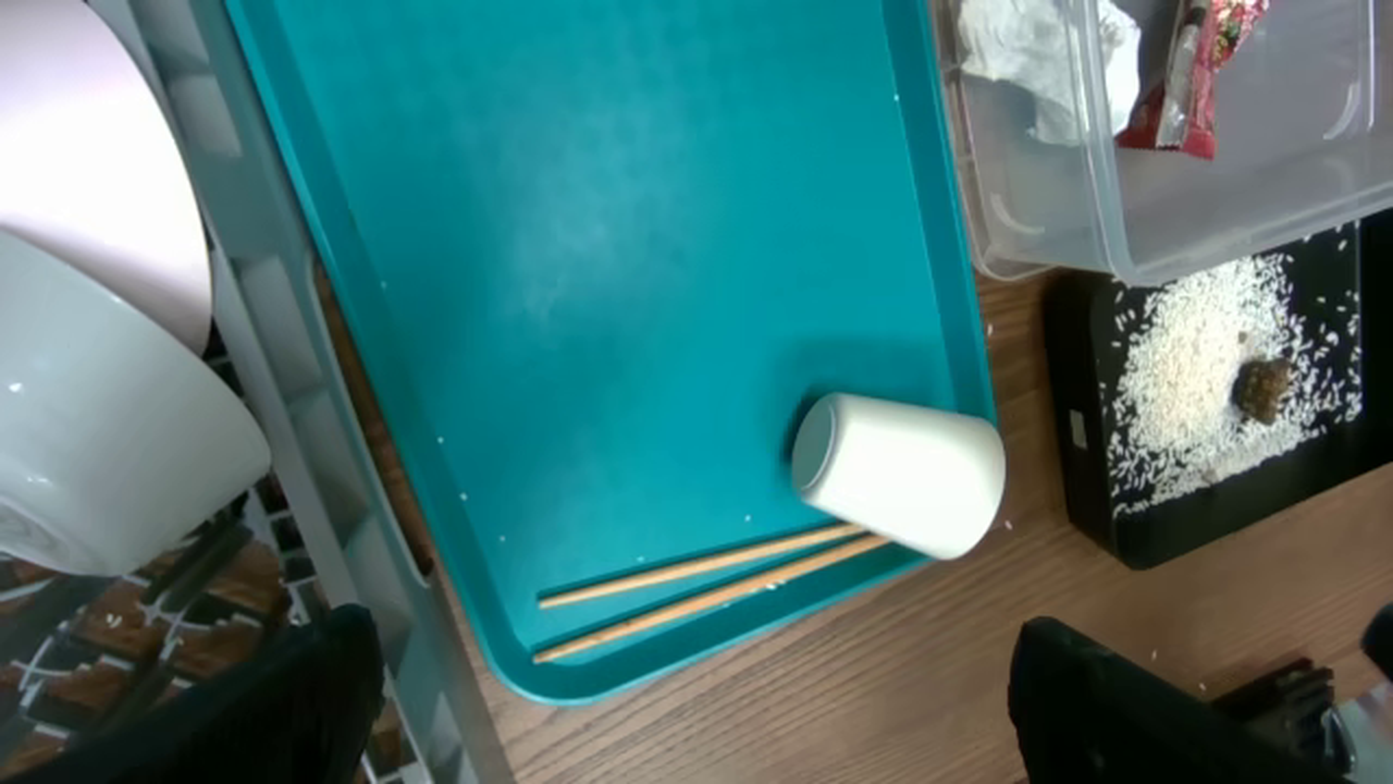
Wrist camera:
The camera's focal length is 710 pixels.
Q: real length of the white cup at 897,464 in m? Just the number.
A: 0.102
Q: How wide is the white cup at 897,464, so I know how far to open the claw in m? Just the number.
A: 0.064
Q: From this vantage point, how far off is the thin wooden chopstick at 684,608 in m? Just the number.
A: 0.379
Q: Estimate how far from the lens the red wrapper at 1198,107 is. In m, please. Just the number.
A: 0.368
